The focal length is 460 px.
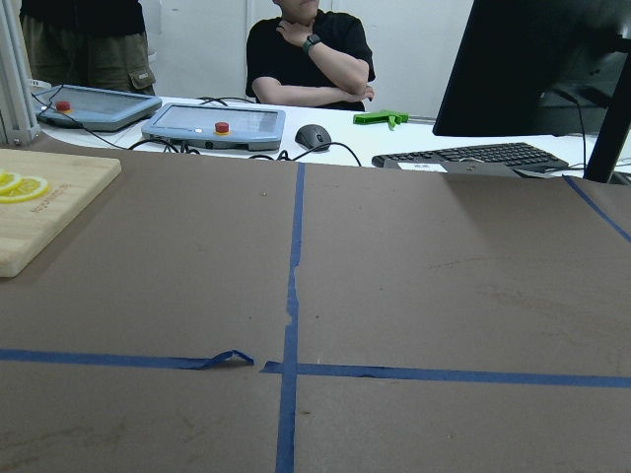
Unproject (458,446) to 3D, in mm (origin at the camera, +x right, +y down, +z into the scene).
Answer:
(88, 131, 281)

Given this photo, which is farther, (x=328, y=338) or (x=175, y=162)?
(x=175, y=162)

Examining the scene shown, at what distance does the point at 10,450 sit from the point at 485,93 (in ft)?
2.301

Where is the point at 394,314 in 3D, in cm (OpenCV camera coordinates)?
(6.6, 6.8, 38.6)

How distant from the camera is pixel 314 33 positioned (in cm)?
157.5

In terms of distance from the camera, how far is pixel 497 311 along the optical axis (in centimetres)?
40.2

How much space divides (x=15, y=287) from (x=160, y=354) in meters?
0.152

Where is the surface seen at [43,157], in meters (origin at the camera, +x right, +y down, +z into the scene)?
(-0.337, -0.096, 0.562)

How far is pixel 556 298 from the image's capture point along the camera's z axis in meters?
0.427

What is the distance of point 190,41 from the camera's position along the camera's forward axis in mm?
2344

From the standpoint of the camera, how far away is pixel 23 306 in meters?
0.357

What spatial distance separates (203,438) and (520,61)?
0.668 m

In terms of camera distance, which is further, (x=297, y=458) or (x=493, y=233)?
(x=493, y=233)

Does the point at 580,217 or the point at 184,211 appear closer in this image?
the point at 184,211

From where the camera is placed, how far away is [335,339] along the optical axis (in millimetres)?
354

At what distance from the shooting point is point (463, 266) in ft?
1.514

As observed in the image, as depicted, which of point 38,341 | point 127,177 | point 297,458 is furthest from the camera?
point 127,177

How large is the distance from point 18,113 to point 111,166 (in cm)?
16.3

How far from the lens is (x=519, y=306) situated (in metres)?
0.410

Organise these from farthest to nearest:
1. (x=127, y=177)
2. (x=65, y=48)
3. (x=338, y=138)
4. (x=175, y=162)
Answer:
1. (x=65, y=48)
2. (x=338, y=138)
3. (x=175, y=162)
4. (x=127, y=177)

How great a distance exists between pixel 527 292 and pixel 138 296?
352mm

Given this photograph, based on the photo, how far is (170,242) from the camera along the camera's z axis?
0.453m

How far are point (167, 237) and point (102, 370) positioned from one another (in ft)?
0.577
